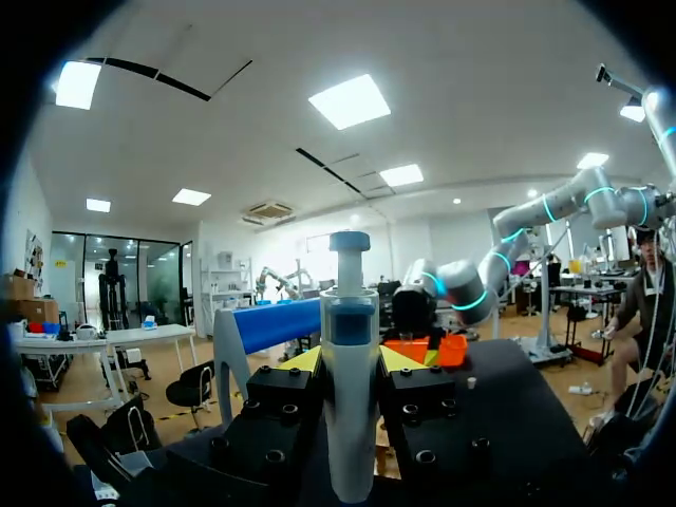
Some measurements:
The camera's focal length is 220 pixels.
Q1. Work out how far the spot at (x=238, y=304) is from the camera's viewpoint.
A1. 446 centimeters

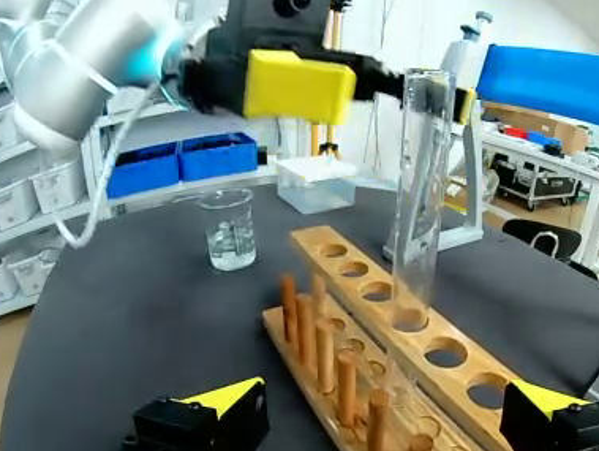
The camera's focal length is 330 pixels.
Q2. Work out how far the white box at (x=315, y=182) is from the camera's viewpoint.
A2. 53 centimeters

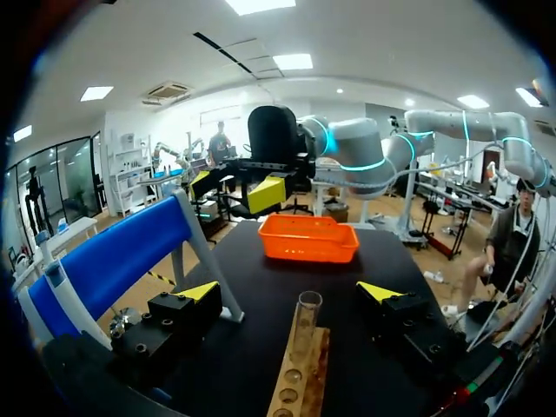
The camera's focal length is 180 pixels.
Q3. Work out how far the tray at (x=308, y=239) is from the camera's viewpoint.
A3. 50 centimeters

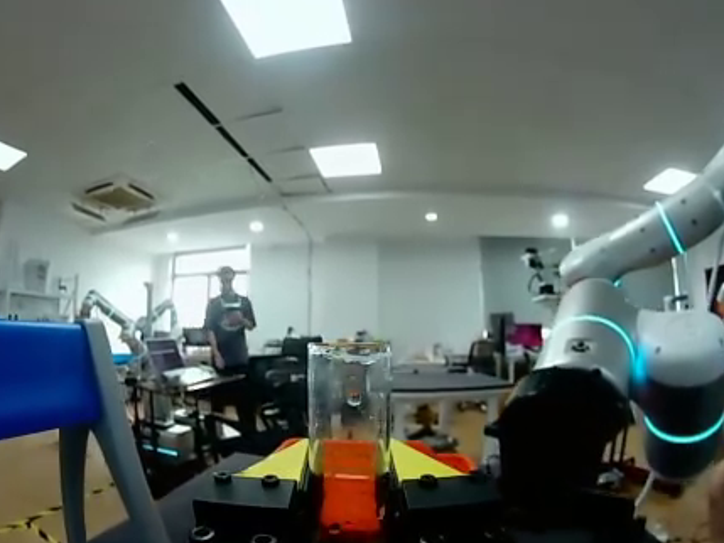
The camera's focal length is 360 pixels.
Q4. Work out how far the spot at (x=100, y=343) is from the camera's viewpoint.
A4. 20 centimeters

